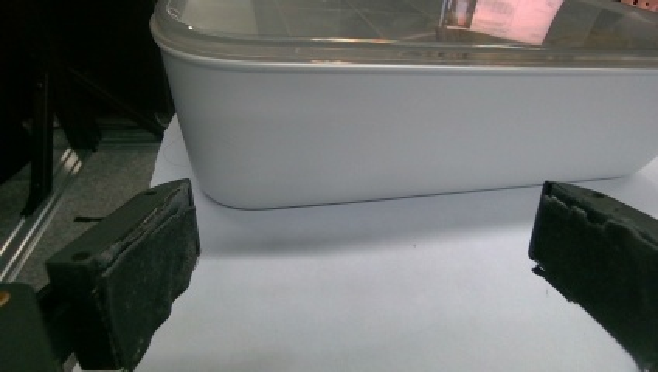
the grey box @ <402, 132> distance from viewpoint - 149 mm
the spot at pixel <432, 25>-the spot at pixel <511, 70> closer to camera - the spot at pixel <511, 70>
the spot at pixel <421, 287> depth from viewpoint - 144 mm
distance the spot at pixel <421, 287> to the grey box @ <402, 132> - 68 mm
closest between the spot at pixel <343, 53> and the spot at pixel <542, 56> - the spot at pixel <343, 53>
